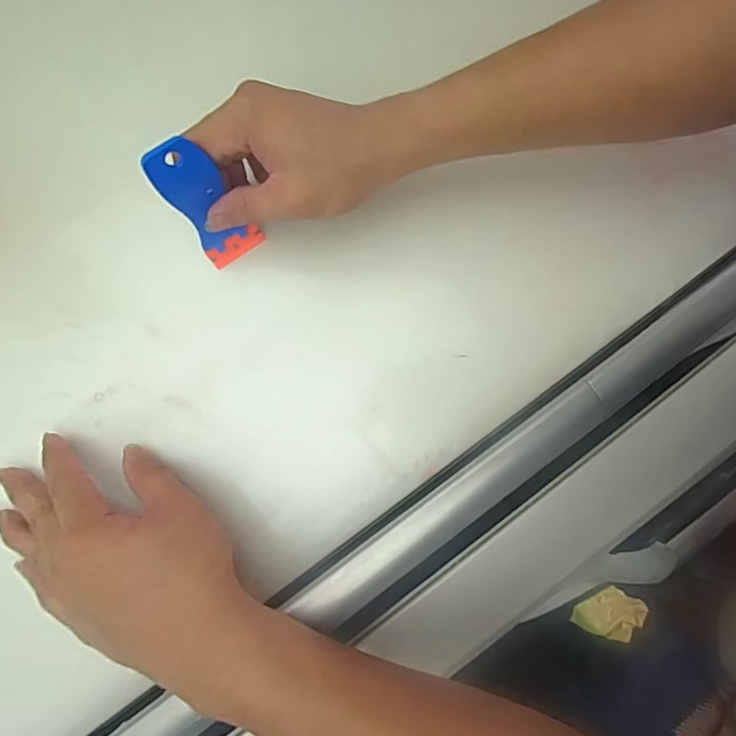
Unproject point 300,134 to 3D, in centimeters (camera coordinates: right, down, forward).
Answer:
(-3.7, -13.3, 29.1)

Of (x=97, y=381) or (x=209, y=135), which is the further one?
(x=97, y=381)

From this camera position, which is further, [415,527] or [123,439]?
[123,439]

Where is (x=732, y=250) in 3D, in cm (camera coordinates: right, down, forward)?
(28.5, -9.3, 36.8)

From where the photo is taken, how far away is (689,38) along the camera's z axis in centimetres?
23.7

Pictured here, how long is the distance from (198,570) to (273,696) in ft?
0.239

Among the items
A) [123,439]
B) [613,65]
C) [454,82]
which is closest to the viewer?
[613,65]

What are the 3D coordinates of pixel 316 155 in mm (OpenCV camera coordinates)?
(-28, -122, 294)

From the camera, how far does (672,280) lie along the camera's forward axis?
14.43 inches

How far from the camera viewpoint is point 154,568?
27.6cm

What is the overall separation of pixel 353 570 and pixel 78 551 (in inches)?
5.76

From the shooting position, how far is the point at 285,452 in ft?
1.171

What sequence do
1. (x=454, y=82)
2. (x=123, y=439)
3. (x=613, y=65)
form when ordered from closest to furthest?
(x=613, y=65) → (x=454, y=82) → (x=123, y=439)

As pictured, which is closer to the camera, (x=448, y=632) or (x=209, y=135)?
(x=209, y=135)

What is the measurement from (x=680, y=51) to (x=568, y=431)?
0.218 m

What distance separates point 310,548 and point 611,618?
1418 mm

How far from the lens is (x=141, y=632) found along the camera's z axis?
274mm

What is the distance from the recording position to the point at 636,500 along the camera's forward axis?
1.273 ft

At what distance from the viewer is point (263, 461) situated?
354mm

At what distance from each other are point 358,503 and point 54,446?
0.198 m

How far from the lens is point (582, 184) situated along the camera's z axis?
14.66 inches

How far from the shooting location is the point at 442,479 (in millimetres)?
320

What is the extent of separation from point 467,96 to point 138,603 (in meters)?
0.326
